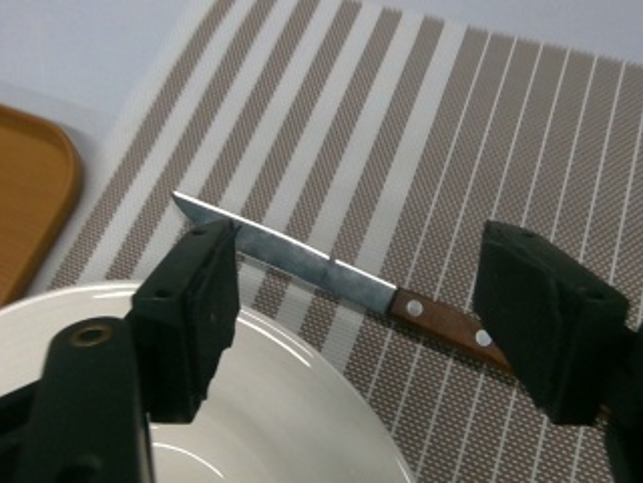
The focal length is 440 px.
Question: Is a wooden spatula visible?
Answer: No.

Question: Work out how far the knife at x=320, y=266 is from the camera's viewpoint. Tell me briefly.
Answer: Somewhere near 18.6cm.

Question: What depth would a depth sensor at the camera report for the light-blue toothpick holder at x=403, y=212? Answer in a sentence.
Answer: I can't tell, because I don't see any light-blue toothpick holder.

Question: Find the striped placemat. Give the pixel, then the depth in cm.
Answer: x=501, y=129, 20.2cm

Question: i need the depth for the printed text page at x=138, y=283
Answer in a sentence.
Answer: The camera can't see the printed text page from here.

